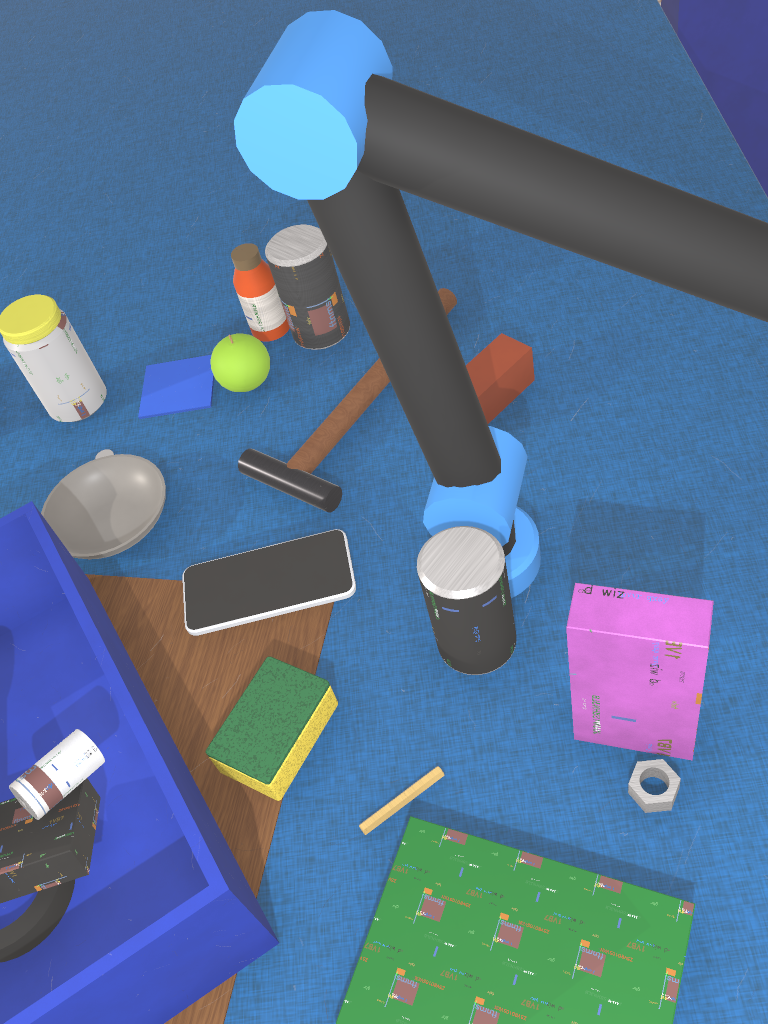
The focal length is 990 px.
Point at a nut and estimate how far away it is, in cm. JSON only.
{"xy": [657, 772], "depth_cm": 72.5}
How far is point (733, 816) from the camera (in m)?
0.70
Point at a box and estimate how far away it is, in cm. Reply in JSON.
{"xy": [637, 668], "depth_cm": 65.1}
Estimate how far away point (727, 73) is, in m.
1.69
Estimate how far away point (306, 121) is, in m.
0.52
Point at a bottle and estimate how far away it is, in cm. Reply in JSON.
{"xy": [258, 294], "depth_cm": 106.6}
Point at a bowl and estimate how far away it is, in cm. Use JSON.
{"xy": [106, 505], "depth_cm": 100.0}
